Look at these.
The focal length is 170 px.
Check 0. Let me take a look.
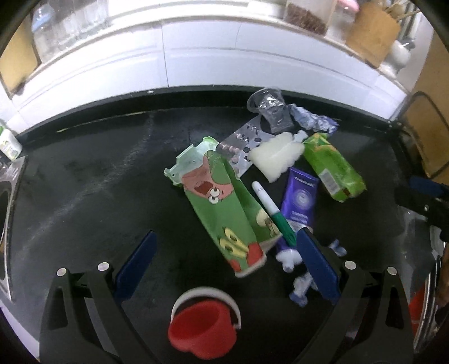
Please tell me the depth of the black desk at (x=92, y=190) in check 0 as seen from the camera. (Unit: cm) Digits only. 20.8
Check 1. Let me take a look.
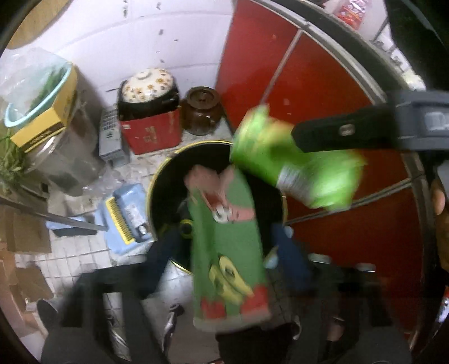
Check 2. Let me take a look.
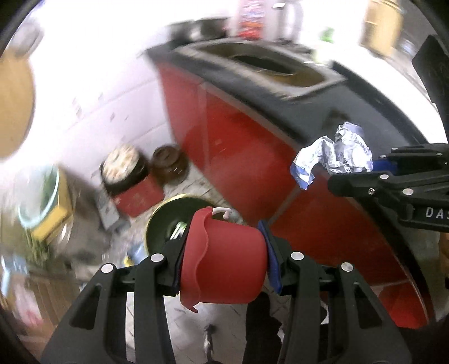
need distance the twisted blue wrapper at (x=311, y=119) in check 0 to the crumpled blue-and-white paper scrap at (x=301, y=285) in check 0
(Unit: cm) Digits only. 27.3
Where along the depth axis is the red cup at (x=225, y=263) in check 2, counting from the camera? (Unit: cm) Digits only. 7.6
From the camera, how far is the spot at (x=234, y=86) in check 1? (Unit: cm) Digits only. 65.7
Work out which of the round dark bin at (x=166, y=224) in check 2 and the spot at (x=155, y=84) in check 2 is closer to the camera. round dark bin at (x=166, y=224) in check 2
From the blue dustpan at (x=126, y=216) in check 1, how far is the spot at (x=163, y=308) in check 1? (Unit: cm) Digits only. 45.3
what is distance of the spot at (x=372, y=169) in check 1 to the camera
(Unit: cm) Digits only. 24.0
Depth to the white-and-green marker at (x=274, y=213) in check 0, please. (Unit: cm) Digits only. 20.1
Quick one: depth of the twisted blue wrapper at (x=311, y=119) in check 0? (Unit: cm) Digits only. 27.5
